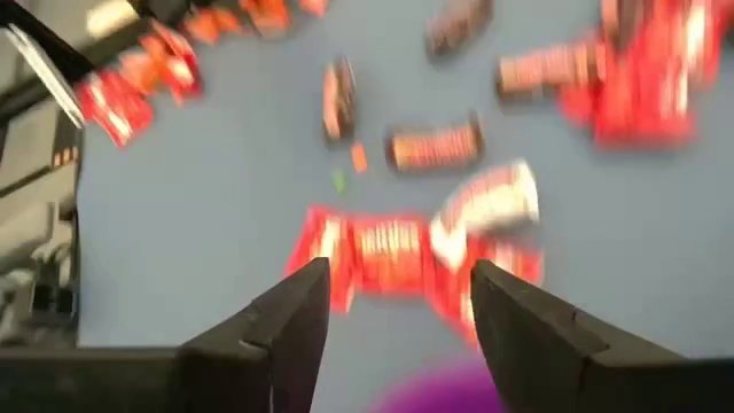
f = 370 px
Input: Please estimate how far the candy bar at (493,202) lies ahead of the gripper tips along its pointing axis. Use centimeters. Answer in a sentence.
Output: That'd be 18.5 cm.
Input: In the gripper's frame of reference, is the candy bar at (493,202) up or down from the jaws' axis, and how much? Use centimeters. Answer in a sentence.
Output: Go 4.4 cm down.
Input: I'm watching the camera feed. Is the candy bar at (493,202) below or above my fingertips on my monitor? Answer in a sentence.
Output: In the frame, the candy bar at (493,202) is above the fingertips.
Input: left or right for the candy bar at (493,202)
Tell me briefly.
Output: Right!
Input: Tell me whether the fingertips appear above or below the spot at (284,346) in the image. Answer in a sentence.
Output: In the image, the fingertips are above the spot at (284,346).
